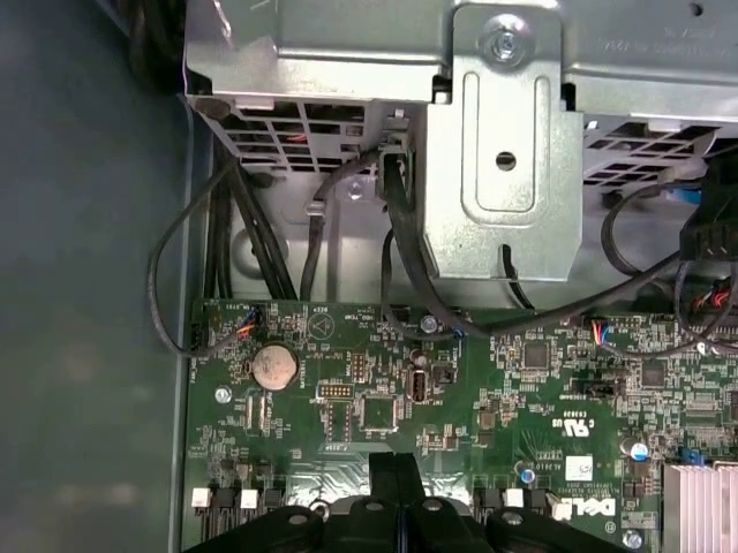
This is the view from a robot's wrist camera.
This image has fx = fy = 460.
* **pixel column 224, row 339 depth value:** 19.6 cm
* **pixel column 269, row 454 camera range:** 21.0 cm
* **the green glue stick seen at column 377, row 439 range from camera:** no green glue stick in view
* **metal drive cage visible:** yes
